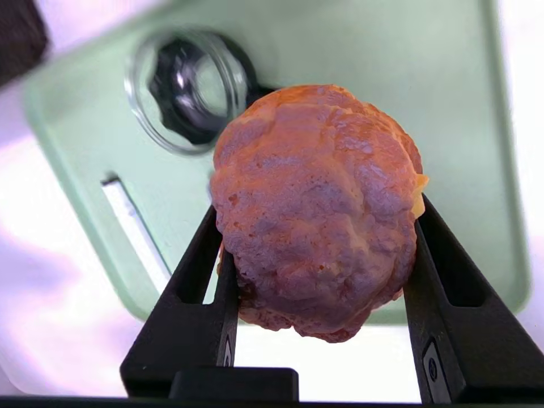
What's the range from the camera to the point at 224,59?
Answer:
Approximately 21.2 centimeters
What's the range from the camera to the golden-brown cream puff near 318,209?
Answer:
Approximately 9.3 centimeters
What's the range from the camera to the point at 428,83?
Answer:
Approximately 21.5 centimeters
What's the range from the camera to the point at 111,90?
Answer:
Approximately 31.5 centimeters
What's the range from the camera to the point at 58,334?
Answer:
Approximately 52.7 centimeters
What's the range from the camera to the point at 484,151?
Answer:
Approximately 21.6 centimeters
